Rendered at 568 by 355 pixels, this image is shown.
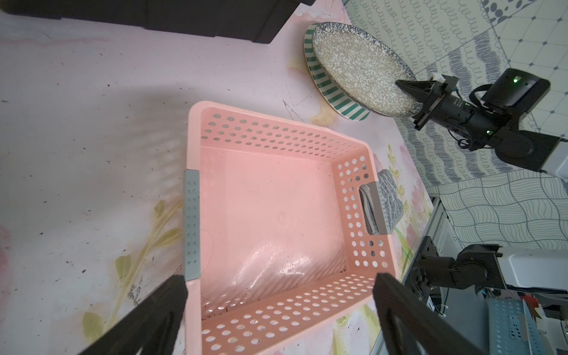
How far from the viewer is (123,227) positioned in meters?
0.20

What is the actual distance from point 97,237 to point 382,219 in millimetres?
353

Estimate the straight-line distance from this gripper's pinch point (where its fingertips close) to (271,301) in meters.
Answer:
0.18

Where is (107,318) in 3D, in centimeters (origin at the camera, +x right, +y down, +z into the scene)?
(-15.1, 12.0, 17.5)

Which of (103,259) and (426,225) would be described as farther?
(426,225)

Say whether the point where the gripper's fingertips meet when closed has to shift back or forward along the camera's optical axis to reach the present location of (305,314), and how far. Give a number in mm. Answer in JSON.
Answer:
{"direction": "forward", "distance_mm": 118}

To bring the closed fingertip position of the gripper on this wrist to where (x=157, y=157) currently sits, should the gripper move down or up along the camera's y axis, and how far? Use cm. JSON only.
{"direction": "up", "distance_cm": 6.7}

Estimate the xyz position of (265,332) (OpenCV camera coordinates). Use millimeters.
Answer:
(-14, 139, 186)

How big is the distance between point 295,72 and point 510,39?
21.00 inches

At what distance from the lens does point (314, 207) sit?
0.34 meters

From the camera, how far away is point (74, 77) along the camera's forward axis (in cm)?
20.3

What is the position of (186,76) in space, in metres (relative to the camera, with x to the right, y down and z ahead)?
(-0.128, -0.123, 0.271)

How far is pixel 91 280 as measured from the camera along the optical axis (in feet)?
0.57

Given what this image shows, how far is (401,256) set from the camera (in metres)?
0.46

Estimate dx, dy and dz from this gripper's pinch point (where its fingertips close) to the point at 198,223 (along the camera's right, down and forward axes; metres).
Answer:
(-0.065, -0.013, 0.063)

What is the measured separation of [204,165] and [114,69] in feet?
0.46

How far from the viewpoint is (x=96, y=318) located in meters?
0.17

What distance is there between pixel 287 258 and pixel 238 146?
0.538 ft

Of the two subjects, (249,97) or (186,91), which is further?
(249,97)

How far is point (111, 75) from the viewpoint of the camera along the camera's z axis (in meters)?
0.22

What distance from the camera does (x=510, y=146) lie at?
36.3cm

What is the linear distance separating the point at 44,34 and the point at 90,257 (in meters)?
0.21

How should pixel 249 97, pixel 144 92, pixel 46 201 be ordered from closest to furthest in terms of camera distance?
pixel 46 201, pixel 144 92, pixel 249 97

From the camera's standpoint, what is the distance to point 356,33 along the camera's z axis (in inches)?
19.39

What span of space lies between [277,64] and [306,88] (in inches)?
2.94

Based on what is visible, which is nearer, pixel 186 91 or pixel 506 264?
pixel 186 91

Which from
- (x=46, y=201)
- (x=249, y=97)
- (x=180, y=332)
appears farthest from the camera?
(x=249, y=97)
